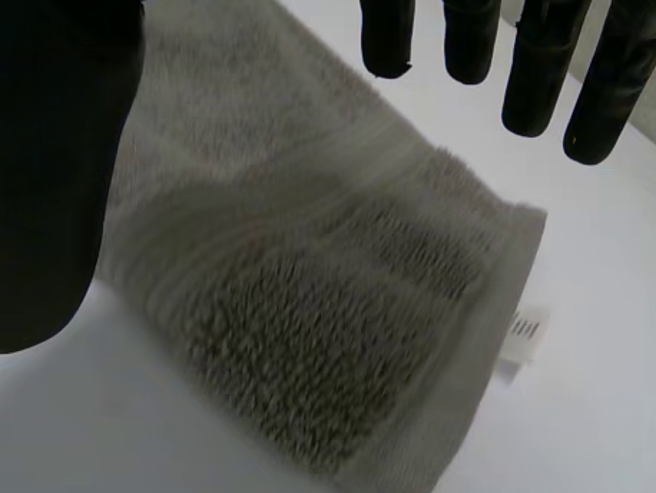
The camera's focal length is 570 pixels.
(1) Figure out whether the small white label at (527, 327) or the surface at (431, 88) is nearer the camera.
Solution: the small white label at (527, 327)
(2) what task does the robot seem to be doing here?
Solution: It looks like it's handling or about to grasp a piece of cloth.
(3) What's the depth to the surface at (175, 470)?
Solution: 0.138 meters
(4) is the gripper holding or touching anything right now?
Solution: Nothing clearly in its grip
(5) Taking the surface at (40, 424) as the closer one, how much farther is the surface at (536, 442)?
Solution: 0.067 meters
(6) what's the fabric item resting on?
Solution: The grey towel seems to be lying on a white surface.
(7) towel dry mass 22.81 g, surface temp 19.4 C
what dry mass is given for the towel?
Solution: The towel's dry mass is given as 22.81 g.
